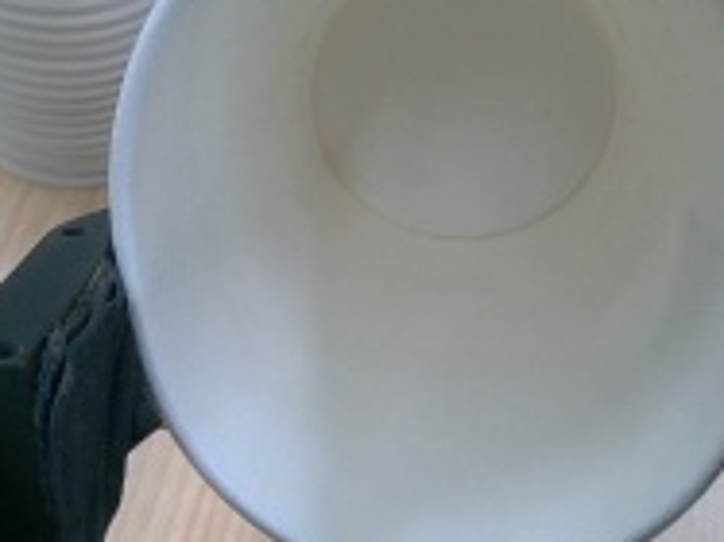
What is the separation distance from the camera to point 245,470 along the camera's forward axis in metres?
0.089

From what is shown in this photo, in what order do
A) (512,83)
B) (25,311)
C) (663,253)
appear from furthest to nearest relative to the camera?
(512,83), (663,253), (25,311)

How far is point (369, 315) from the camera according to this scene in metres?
0.119

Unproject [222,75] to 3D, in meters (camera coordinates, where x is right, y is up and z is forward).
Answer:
(-0.016, 0.022, 0.093)

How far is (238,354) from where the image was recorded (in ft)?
0.315

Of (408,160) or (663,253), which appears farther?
(408,160)

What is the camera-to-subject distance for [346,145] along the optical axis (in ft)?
0.449

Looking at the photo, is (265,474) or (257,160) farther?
(257,160)

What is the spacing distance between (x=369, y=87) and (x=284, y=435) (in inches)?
2.36

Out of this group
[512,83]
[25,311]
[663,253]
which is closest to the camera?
[25,311]

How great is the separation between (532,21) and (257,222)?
0.161 ft

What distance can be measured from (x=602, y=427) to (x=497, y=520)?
0.053ft

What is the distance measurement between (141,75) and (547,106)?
70mm

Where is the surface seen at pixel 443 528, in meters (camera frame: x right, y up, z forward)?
(0.009, -0.028, 0.091)

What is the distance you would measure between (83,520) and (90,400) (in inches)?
0.44

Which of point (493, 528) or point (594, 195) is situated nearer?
point (493, 528)

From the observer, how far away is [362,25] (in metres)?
0.124

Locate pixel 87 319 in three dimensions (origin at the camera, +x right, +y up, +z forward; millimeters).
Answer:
(-26, -5, 80)

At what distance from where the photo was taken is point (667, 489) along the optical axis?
0.286 ft

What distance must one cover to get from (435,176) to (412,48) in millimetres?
22

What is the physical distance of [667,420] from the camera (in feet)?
0.300

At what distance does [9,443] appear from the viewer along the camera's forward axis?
7.0 centimetres

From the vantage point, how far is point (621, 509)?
0.289 ft
